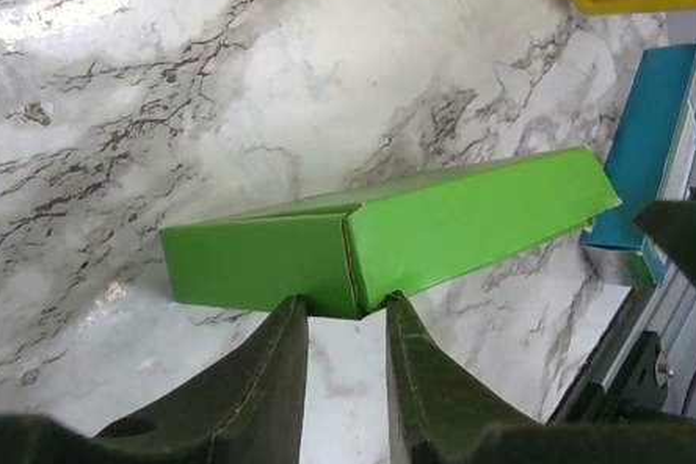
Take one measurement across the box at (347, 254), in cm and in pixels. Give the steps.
True span ≈ 15.8 cm
Edge pixels: (174, 291), (615, 197)
Span in pixels = √((615 − 174)² + (291 − 197)²) = 451 px
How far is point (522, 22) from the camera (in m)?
0.34
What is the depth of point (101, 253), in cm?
17.6
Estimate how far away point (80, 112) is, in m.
0.17
